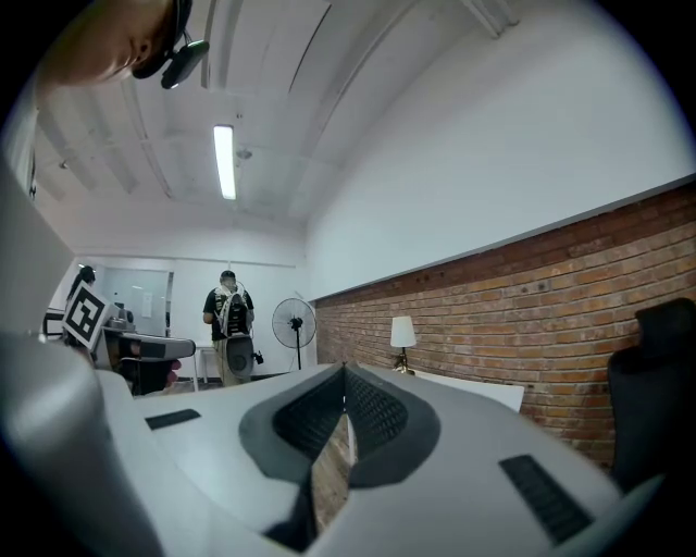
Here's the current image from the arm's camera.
The distance between the camera and point (362, 198) comes out to 5.0 ft.
In the comparison between point (228, 358) and point (435, 227), the closer to the camera is point (435, 227).
The difference in camera distance, point (399, 237) minus point (440, 214), is 0.9 ft.
The straight-line distance between point (362, 198) and point (207, 193) is 8.9 ft.
From where the picture was taken, point (207, 193) is about 6.9 ft away.
Taking depth into account, point (284, 255) and point (399, 237) are 8.1 ft apart.
